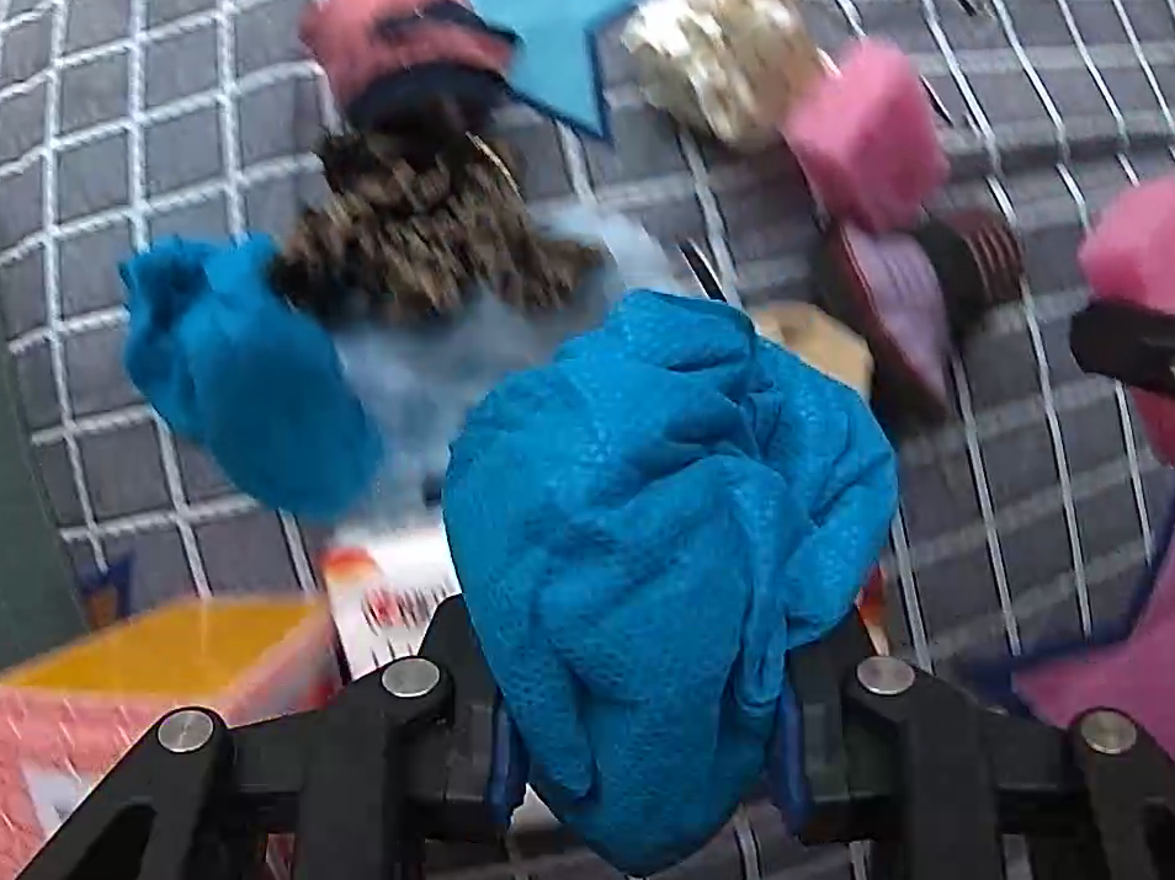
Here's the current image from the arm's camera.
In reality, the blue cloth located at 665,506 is 43 mm wide.
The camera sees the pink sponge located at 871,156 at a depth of 222 mm.
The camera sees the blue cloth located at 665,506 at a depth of 73 mm.
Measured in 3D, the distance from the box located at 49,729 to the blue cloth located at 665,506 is 122 mm.
